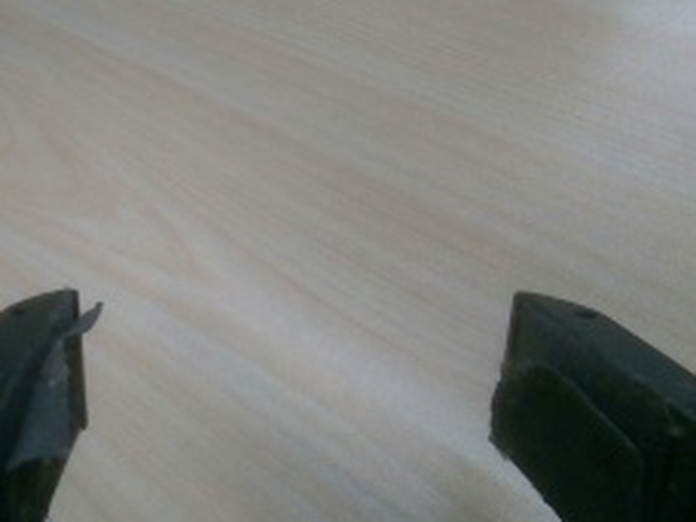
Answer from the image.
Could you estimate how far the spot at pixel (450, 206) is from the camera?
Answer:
17cm.
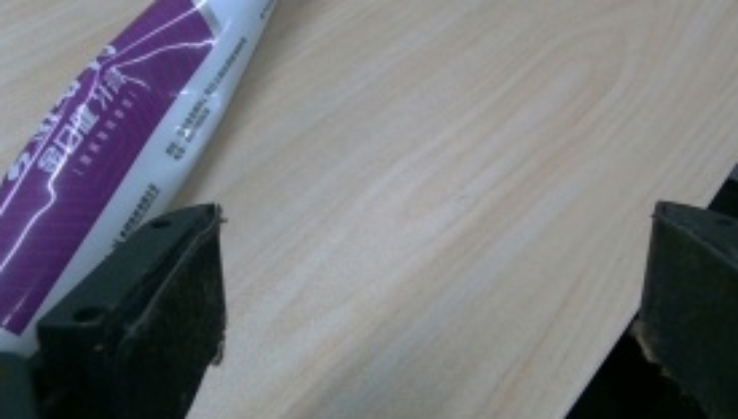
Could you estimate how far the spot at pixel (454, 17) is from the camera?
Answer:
22cm.
